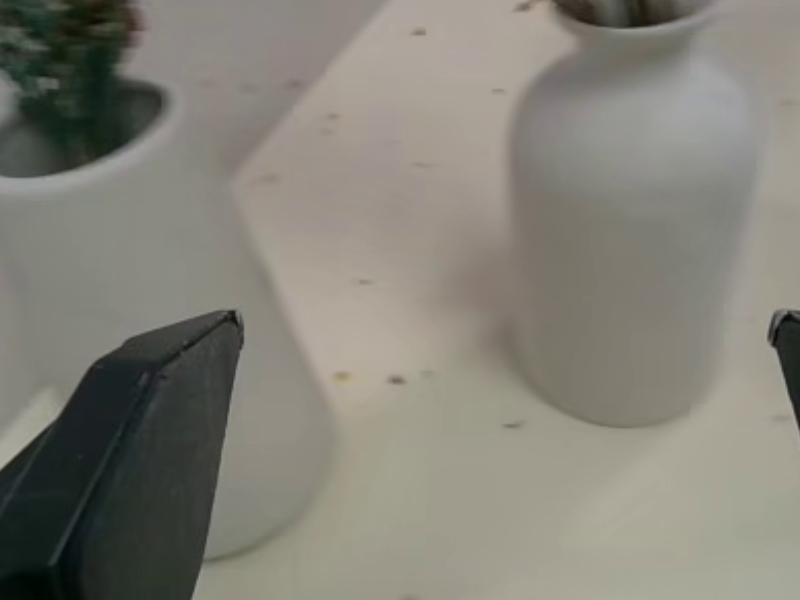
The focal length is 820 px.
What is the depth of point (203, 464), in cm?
8.7
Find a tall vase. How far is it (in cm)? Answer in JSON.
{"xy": [635, 145], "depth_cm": 21.3}
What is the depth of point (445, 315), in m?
0.325
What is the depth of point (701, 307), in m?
0.246
